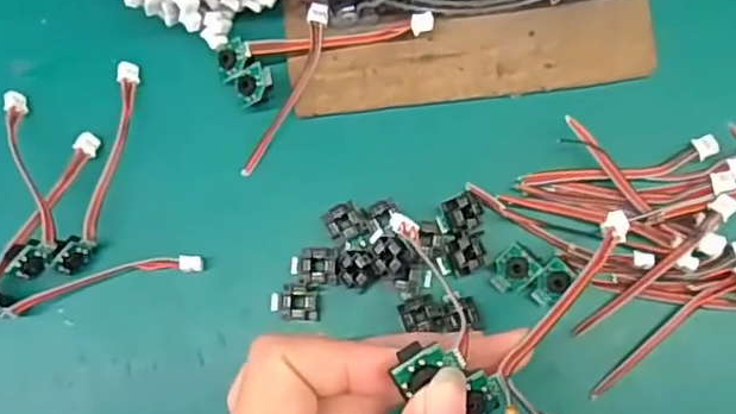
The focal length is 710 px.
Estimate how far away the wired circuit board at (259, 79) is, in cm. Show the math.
Edge pixels: (218, 63), (433, 30)
Actual size ~ 8.6 cm
Size in pixels = sqrt((433 - 218)**2 + (63 - 30)**2) = 218 px
Distance = focal length * actual size / size in pixels = 710 * 8.6 / 218 = 28.0 cm
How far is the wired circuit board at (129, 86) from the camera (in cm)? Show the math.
Edge pixels: (137, 67), (68, 274)
Actual size ~ 8.6 cm
Size in pixels = sqrt((137 - 68)**2 + (274 - 67)**2) = 218 px
Distance = focal length * actual size / size in pixels = 710 * 8.6 / 218 = 28.0 cm
